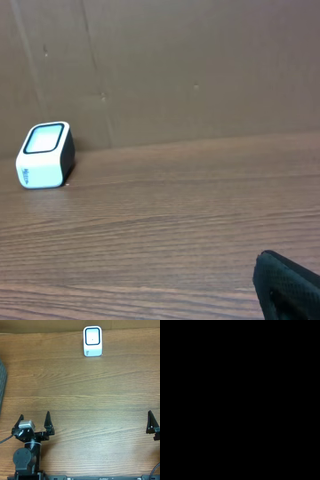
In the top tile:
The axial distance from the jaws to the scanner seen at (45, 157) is 0.403 meters.
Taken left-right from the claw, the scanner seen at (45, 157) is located 0.134 meters to the left.
